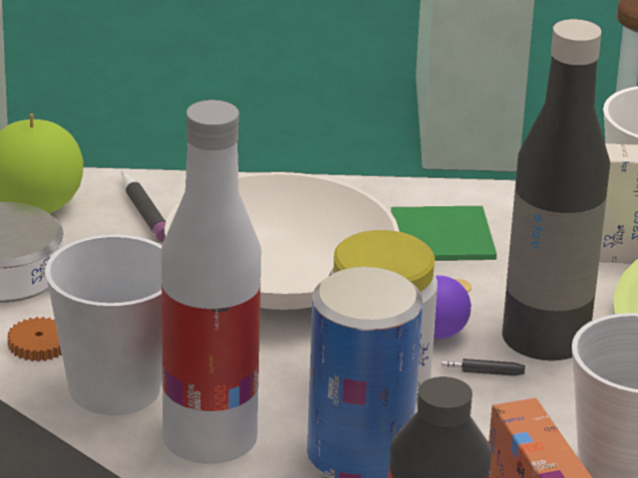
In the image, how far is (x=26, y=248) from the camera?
5.017 feet

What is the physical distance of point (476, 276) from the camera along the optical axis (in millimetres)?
1583

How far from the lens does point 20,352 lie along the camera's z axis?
4.837 ft

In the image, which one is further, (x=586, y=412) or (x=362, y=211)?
(x=362, y=211)

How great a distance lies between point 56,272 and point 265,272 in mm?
202

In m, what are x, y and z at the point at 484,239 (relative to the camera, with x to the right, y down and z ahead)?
(0.120, 0.000, 1.617)

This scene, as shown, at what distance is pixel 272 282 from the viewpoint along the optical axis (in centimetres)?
156.0

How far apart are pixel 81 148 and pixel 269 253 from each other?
2.08 meters

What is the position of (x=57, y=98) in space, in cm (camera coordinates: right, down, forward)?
(-44.3, -23.9, 378.1)

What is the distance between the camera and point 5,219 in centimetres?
156.1

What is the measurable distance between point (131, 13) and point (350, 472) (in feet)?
9.14

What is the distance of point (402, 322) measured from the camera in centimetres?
131.4

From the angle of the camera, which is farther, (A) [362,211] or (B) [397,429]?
(A) [362,211]

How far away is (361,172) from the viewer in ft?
11.80

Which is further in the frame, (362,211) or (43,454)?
(362,211)

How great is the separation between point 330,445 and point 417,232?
301 millimetres

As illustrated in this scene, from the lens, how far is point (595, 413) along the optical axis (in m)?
1.33

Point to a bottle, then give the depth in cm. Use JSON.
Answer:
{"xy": [210, 300], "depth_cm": 132.3}
